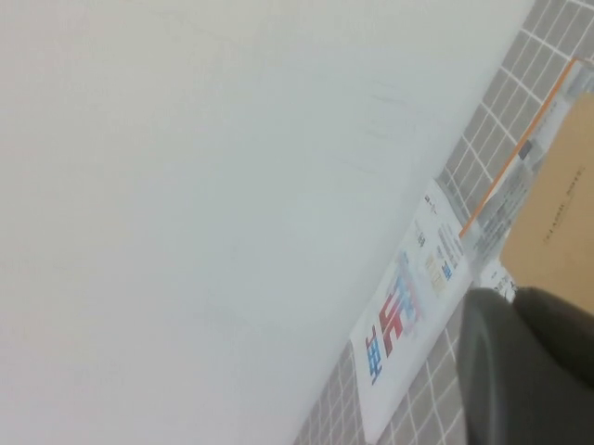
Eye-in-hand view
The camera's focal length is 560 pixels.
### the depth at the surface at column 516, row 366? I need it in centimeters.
roughly 8.0 centimeters

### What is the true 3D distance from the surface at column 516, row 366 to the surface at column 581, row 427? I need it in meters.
roughly 0.018 meters

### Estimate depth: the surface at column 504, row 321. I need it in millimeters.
roughly 96 millimeters

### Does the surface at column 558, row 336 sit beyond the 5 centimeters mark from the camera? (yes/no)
yes

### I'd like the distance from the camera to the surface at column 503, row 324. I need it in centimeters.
roughly 9.4 centimeters

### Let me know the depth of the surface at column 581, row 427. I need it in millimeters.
roughly 62 millimeters

